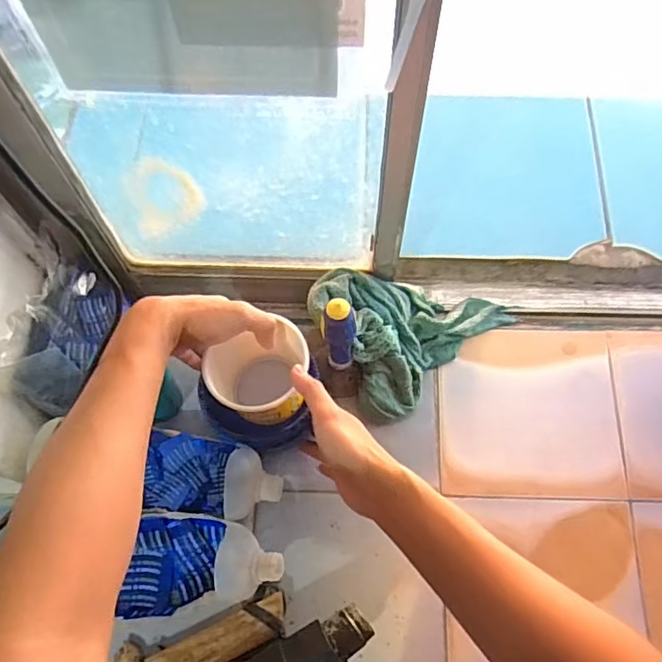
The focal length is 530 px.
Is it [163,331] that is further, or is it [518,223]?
[518,223]

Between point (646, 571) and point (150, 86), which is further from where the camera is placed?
point (646, 571)

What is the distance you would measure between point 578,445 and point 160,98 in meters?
0.520

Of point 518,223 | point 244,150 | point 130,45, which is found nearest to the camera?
point 130,45

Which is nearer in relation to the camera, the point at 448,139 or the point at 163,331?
the point at 163,331

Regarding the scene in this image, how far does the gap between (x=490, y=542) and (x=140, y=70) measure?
0.423 meters

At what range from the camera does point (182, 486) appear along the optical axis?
52.9 centimetres

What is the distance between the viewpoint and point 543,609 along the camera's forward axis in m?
0.325

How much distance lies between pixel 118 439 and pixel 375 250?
1.112ft

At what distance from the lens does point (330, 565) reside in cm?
52.3

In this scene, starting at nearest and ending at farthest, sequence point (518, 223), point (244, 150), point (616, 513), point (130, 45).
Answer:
1. point (130, 45)
2. point (244, 150)
3. point (616, 513)
4. point (518, 223)

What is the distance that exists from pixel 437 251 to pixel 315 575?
418 millimetres

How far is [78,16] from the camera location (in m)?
0.385

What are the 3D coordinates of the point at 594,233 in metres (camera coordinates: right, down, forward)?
(0.327, -0.115, 0.681)

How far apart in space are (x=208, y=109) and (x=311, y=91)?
0.276ft

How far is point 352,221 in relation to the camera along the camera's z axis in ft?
1.793

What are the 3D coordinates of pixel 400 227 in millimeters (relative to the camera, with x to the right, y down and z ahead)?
(67, -96, 532)

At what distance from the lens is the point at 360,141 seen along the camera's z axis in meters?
0.458

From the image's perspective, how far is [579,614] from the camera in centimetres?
31.7

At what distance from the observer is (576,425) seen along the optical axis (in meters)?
0.579

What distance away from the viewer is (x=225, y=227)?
56.8 centimetres

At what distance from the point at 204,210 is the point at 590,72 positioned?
1742mm

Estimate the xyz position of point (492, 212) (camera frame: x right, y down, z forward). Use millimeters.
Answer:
(208, -147, 712)
